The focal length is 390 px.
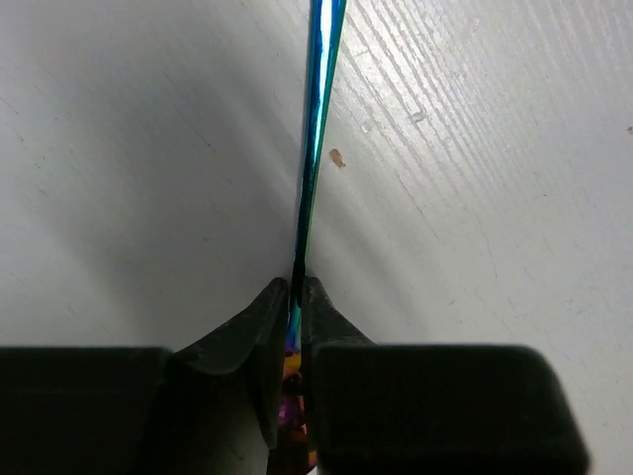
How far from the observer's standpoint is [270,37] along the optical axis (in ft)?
0.368

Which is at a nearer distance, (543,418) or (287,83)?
(543,418)

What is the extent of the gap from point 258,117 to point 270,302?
0.189ft

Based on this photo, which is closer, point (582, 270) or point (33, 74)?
point (33, 74)

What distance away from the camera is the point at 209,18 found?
10.9cm

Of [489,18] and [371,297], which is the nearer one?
[489,18]

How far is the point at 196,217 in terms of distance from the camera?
134mm

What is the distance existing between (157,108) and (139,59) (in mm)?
14

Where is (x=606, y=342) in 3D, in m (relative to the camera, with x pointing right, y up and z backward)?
(0.132, -0.045, -0.170)

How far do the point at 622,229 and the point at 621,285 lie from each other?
2.7cm

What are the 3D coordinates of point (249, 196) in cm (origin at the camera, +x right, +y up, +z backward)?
(-2.0, 1.5, -13.2)

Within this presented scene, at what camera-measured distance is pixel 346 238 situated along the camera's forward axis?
141 mm

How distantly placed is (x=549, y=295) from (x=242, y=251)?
0.410 feet

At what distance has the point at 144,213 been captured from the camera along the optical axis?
133mm

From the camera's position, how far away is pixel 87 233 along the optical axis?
0.441ft

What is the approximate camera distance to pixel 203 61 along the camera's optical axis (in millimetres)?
114

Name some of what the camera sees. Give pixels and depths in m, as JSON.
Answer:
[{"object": "spoon", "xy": [312, 128], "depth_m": 0.124}]

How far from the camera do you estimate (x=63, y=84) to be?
0.114m
